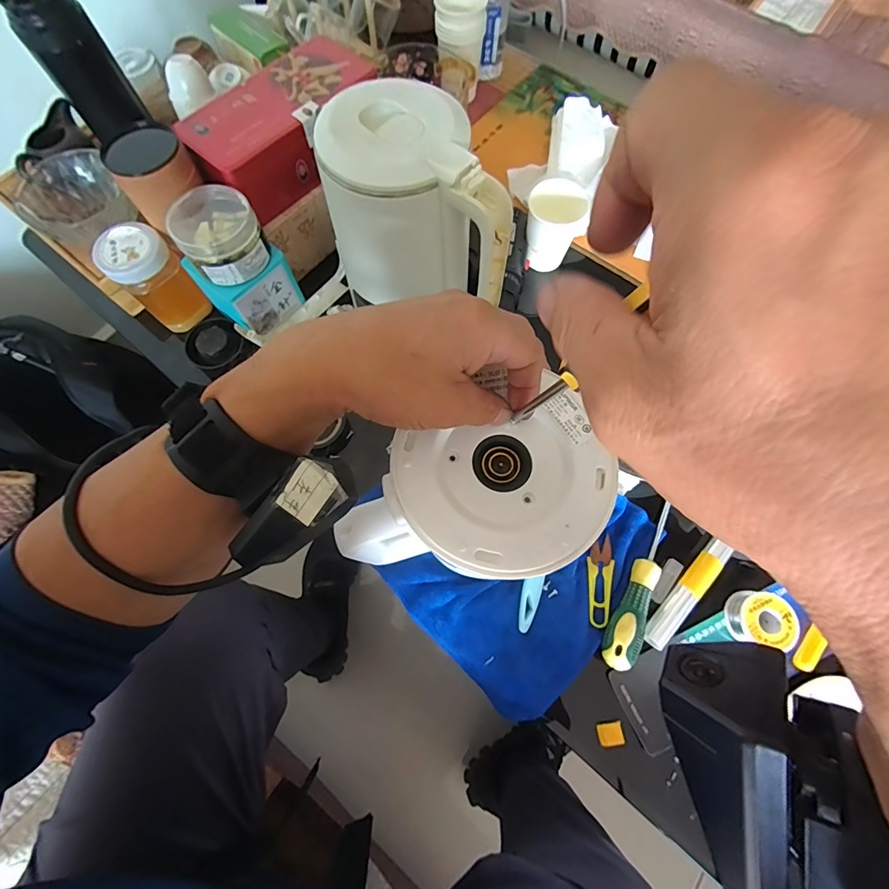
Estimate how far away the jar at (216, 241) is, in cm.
44.7
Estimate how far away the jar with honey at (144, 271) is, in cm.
50.4
